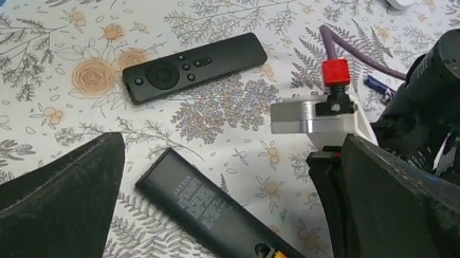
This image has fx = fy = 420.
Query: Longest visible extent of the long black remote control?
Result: 5.9 in
